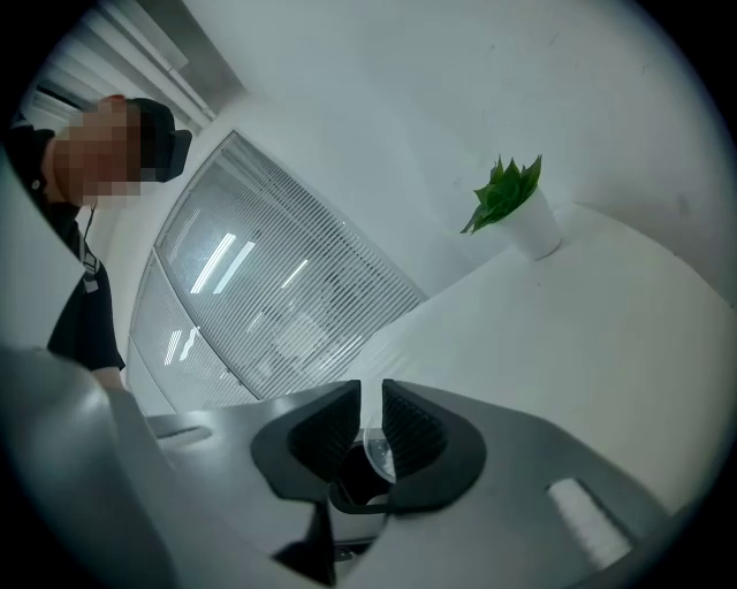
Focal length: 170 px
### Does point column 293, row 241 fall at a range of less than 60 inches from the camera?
yes

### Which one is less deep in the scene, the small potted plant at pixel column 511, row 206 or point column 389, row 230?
the small potted plant at pixel column 511, row 206

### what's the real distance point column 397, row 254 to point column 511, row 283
23 inches

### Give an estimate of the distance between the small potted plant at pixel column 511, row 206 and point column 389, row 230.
24 inches

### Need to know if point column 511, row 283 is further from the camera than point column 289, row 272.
no

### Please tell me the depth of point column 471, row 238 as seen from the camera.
25 inches

